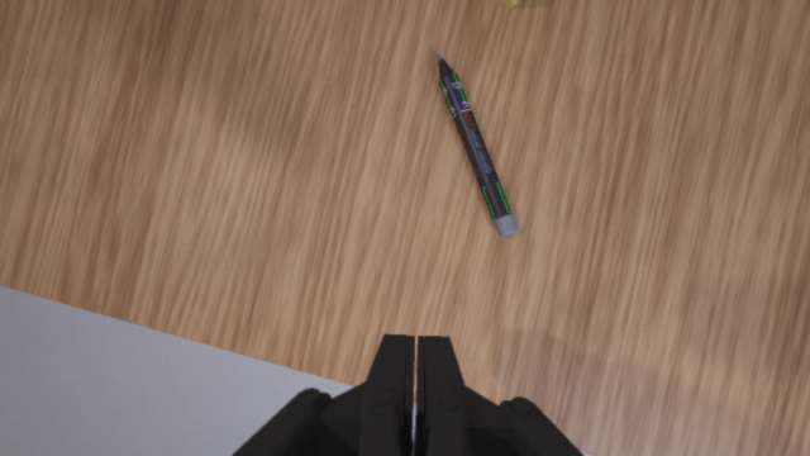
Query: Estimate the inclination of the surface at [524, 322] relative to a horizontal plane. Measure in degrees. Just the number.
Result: 0
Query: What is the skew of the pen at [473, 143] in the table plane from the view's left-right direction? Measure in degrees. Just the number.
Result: 69
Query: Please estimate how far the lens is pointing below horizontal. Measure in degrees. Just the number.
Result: 84
